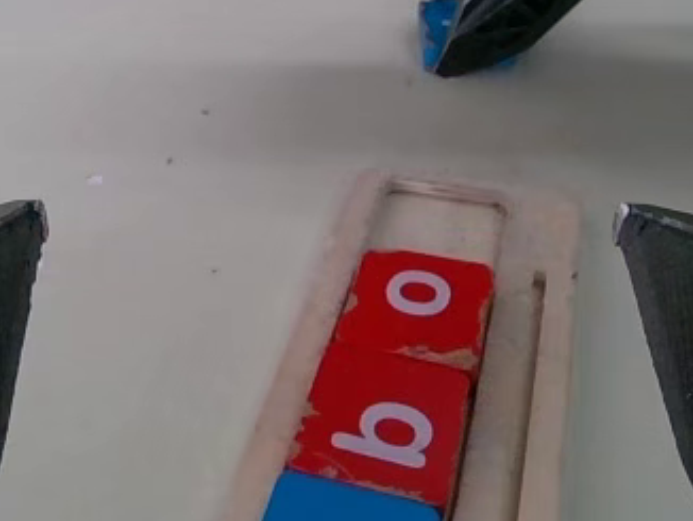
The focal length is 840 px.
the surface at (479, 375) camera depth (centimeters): 19.3
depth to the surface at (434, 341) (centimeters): 19.1
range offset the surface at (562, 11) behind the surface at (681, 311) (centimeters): 16.8
